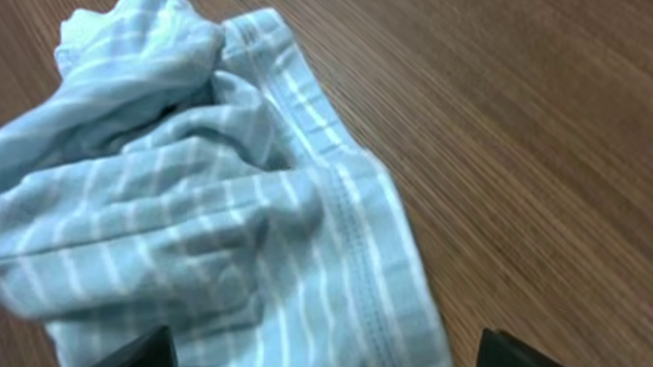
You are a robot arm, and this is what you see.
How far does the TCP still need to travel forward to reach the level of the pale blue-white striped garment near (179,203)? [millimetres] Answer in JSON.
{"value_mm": 39}
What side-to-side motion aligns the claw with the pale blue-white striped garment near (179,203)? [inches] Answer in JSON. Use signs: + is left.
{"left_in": 2.0}
